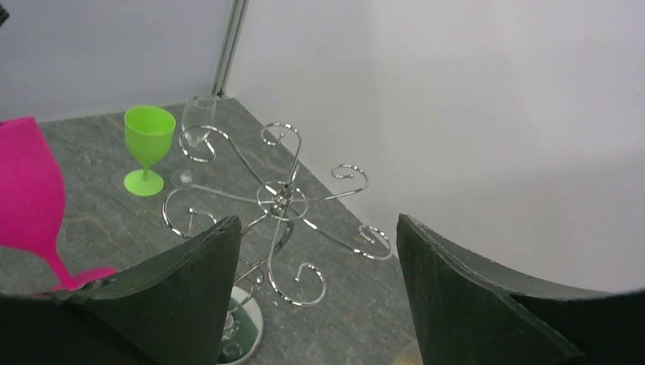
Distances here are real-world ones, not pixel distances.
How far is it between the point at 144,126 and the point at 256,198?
0.948 feet

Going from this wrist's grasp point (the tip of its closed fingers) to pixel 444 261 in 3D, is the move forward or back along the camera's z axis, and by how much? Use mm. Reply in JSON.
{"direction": "back", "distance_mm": 58}

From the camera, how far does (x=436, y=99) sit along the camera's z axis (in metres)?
0.70

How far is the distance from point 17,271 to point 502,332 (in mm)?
652

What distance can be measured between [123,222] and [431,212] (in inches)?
25.66

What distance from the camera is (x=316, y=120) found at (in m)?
0.90

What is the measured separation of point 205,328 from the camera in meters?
0.10

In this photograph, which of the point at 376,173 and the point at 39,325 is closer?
the point at 39,325

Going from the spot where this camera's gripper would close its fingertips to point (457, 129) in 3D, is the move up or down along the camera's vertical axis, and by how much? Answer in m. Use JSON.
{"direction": "up", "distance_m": 0.131}

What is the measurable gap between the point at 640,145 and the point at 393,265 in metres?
0.52

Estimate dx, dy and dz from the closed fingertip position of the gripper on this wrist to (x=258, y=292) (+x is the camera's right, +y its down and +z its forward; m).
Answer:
(-0.116, 0.189, 0.473)

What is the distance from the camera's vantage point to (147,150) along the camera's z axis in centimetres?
58.6

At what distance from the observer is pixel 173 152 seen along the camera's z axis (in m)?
0.78

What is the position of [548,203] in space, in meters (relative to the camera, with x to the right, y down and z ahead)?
(0.439, 0.038, 0.630)

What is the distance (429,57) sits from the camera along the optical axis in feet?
2.23

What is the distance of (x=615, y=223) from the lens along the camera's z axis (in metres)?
0.58

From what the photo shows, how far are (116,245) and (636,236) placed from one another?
0.91 meters

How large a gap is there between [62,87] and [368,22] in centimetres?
70.8

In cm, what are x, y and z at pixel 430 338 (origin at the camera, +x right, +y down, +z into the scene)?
(3.5, 5.0, 10.4)

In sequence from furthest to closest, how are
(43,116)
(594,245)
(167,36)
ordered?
(167,36) > (43,116) > (594,245)

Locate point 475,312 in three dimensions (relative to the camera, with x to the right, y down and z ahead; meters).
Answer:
(0.035, 0.029, 0.074)

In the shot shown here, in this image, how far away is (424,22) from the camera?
2.183ft

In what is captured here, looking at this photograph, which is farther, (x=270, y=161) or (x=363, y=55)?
(x=270, y=161)

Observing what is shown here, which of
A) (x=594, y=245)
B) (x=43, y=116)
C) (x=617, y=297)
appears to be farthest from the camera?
(x=43, y=116)

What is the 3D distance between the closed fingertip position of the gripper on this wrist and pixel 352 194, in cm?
66.5

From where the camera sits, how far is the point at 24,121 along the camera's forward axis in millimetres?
253
